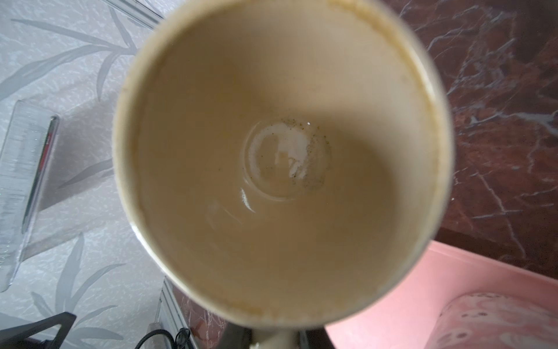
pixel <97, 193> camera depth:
21.5 inches.
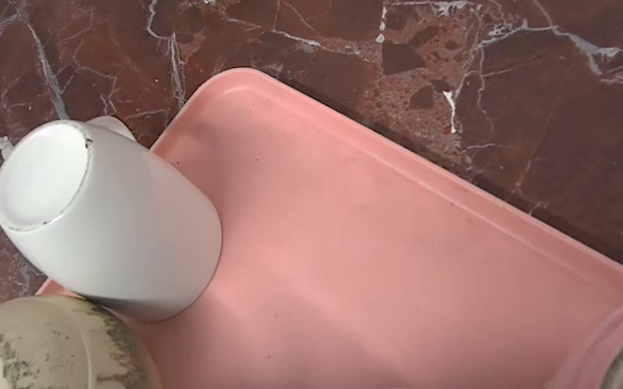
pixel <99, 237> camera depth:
8.9 inches.
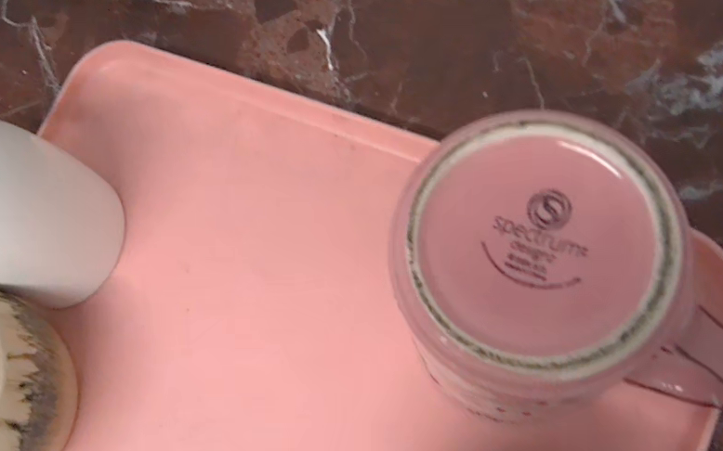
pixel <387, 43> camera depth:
14.4 inches.
